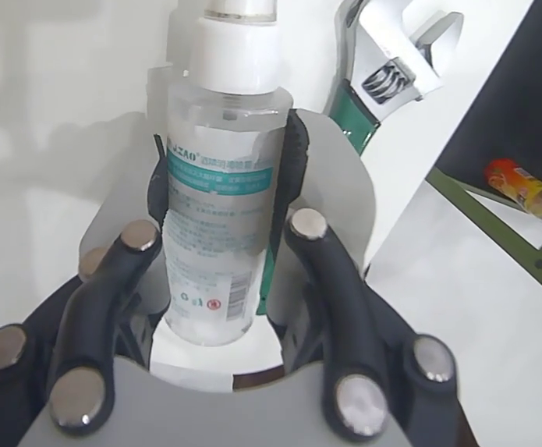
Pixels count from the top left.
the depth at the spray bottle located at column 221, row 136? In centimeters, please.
The depth is 9.9 centimeters.

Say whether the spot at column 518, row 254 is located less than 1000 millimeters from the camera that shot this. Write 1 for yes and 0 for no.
1

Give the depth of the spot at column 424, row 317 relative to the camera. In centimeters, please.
Roughly 122.5 centimeters from the viewpoint.

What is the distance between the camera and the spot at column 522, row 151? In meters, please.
Depth: 0.781 meters.

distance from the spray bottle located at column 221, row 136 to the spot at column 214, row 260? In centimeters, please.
Somewhere around 4.1 centimeters.

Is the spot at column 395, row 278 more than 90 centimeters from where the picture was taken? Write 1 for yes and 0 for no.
1

